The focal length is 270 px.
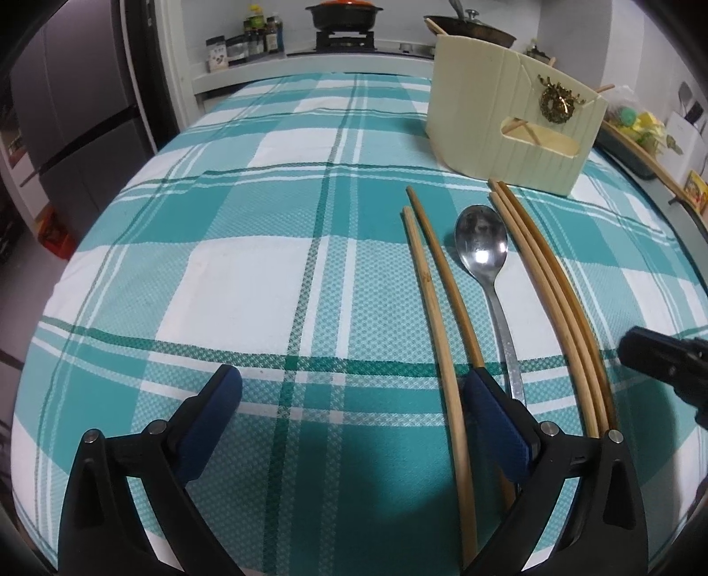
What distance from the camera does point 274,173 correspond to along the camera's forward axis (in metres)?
0.205

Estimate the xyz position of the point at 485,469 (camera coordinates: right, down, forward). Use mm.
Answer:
(54, 71, 84)

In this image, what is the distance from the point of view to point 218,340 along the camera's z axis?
0.119 m

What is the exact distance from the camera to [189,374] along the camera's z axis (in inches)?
4.24

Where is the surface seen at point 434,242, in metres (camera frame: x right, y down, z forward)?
(0.049, -0.030, 0.154)

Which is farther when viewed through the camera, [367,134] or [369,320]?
[367,134]

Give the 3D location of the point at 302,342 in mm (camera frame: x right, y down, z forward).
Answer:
(-22, 22, 120)

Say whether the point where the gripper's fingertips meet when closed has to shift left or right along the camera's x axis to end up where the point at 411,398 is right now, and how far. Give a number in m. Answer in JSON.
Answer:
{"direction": "right", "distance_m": 0.025}

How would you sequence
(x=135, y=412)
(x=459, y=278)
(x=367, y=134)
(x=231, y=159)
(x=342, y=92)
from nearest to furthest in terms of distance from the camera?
(x=135, y=412)
(x=459, y=278)
(x=231, y=159)
(x=367, y=134)
(x=342, y=92)

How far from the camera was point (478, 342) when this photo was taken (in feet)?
0.392

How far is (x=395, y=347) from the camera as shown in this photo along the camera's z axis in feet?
0.388

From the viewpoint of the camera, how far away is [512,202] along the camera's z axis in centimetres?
18.3

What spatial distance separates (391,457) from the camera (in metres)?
0.091

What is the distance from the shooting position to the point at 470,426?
9.7cm

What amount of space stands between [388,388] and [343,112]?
0.341 m

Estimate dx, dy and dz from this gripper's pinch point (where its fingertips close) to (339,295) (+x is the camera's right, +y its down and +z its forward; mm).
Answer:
(-6, -34, 4)

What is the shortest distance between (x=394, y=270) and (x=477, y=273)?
0.155 ft

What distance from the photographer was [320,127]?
26.7cm

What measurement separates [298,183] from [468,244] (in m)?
0.132

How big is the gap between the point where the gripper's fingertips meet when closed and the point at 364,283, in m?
0.041

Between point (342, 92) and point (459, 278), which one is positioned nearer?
point (459, 278)

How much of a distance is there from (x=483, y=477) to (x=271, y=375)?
3.94 inches

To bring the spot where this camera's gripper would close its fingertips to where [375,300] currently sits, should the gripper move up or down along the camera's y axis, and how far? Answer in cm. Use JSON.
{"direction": "up", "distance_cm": 3.2}

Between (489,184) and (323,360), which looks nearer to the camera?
(323,360)

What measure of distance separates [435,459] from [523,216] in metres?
0.176

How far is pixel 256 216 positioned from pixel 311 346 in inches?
4.10

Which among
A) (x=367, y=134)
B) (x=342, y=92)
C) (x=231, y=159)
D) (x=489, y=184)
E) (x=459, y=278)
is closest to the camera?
(x=459, y=278)
